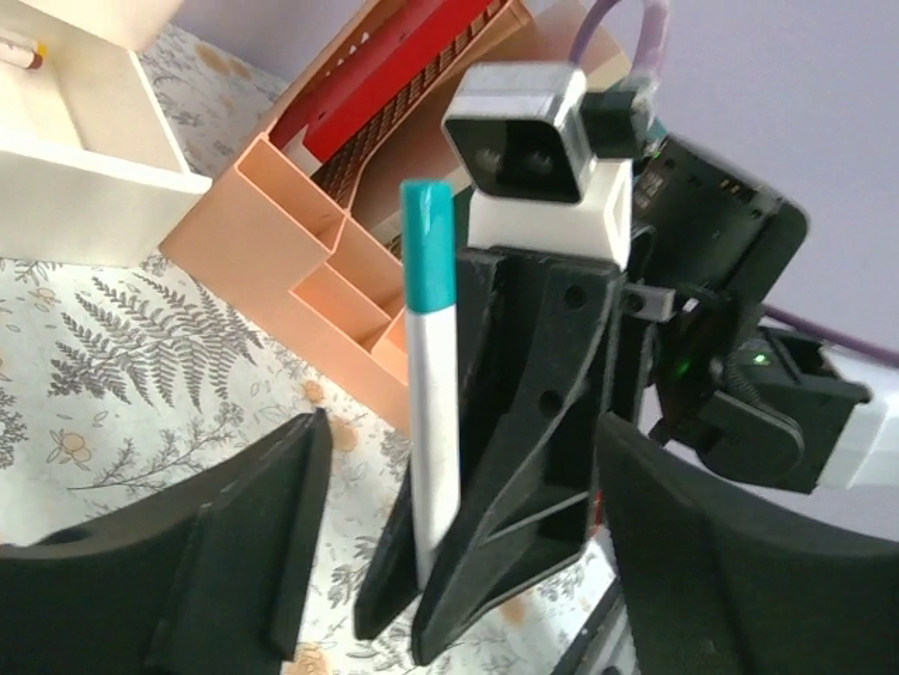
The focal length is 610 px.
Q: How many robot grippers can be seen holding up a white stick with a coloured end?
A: Just one gripper is holding it.
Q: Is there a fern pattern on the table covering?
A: Yes, there is.
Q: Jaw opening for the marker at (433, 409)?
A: 0.5 inches
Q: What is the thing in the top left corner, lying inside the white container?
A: It looks like a white marker or pen with a dark red end.
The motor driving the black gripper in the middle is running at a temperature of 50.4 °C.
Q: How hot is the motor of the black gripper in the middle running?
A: 50.4 °C
